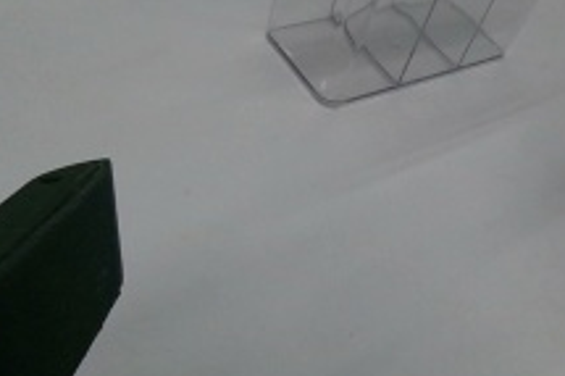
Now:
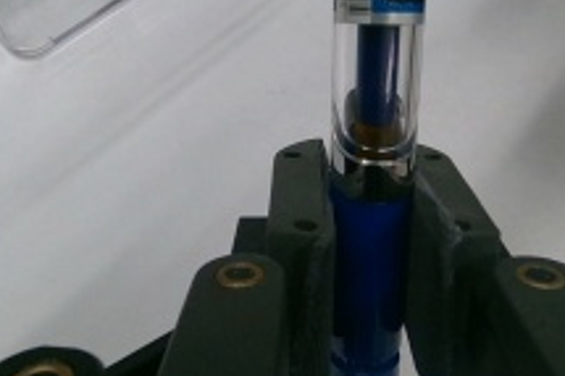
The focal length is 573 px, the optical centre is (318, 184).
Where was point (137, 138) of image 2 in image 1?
[401, 179]
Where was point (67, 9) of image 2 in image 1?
[359, 82]
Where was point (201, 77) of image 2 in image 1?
[448, 152]
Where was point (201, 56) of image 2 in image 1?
[449, 139]
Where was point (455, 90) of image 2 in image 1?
out of view
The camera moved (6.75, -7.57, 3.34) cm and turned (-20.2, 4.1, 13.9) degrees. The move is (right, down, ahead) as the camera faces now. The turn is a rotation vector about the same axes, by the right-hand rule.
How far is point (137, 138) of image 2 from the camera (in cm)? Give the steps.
In image 1: (401, 179)
Lens distortion: small
Corrected for the turn = (401, 179) rotated by (20.2, -4.1, -13.9) degrees = (334, -46)
Shift in x = 334 − 137 = 197 px
Pixels from centre = 334 − 318 = 16 px
Depth = (focal length × move right − pixels from centre × move ahead) / shift = (573 × 6.75 − 16 × 3.34) / 197 = (3867.75 − 53.44) / 197 = 3814.31 / 197 = 19.4 cm
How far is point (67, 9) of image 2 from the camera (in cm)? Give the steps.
In image 1: (359, 82)
Lens distortion: small
Corrected for the turn = (359, 82) rotated by (20.2, -4.1, -13.9) degrees = (265, -151)
Shift in x = 265 − 67 = 198 px
Pixels from centre = 265 − 318 = -53 px
Depth = (focal length × move right − pixels from centre × move ahead) / shift = (573 × 6.75 − (-53) × 3.34) / 198 = (3867.75 − (-177.02)) / 198 = 4044.77 / 198 = 20.4 cm
